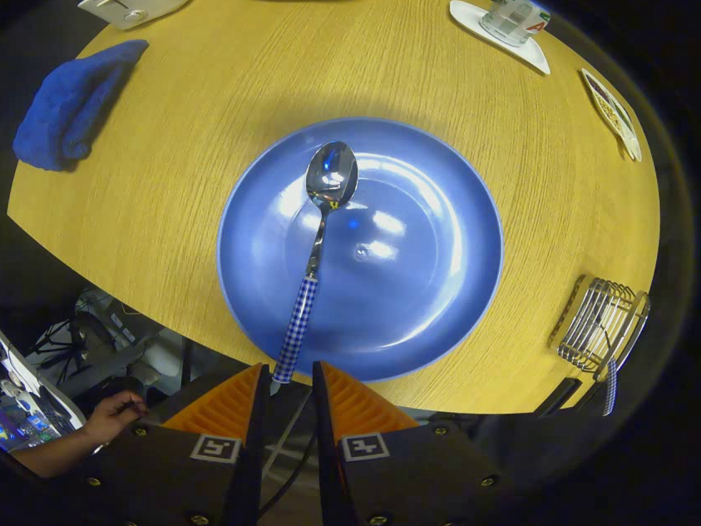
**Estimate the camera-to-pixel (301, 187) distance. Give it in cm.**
about 18.9 centimeters

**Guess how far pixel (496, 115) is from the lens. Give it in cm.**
about 19.2 centimeters

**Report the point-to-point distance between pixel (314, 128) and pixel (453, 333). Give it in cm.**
about 19.8 centimeters

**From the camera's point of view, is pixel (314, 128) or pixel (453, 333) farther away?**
pixel (453, 333)

